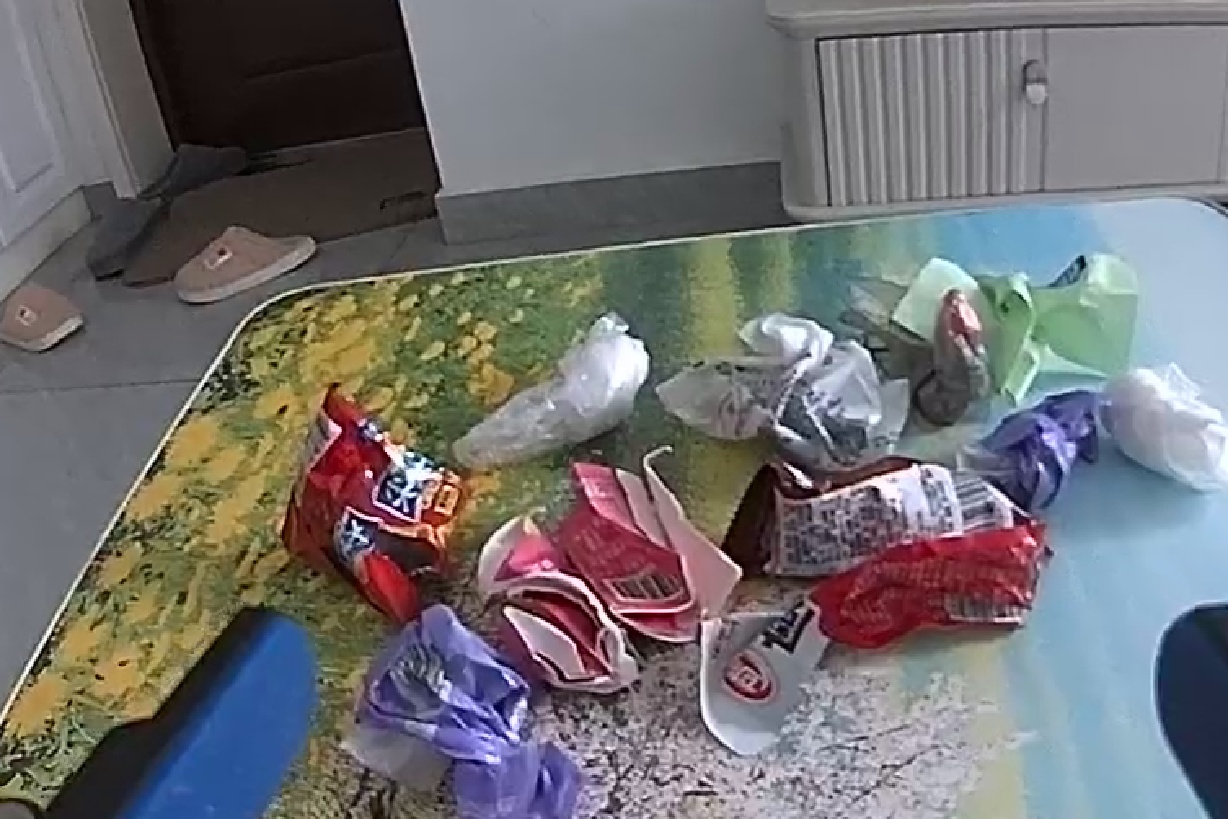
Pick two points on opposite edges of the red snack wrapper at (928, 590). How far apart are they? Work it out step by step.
True span ≈ 7.1 cm
Edge pixels: (817, 610), (1039, 571)
Apparent span = √((1039 − 817)² + (610 − 571)²) = 225 px
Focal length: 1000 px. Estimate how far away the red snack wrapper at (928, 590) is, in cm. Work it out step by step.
Distance = focal length × true span ÷ apparent span = 1000 × 7.1 ÷ 225 = 31.6 cm
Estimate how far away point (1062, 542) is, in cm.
34.1
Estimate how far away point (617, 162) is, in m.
1.614
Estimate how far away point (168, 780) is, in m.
0.072
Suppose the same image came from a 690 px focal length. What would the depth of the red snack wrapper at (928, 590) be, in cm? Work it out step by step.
Distance = focal length × true span ÷ apparent span = 690 × 7.1 ÷ 225 = 21.8 cm
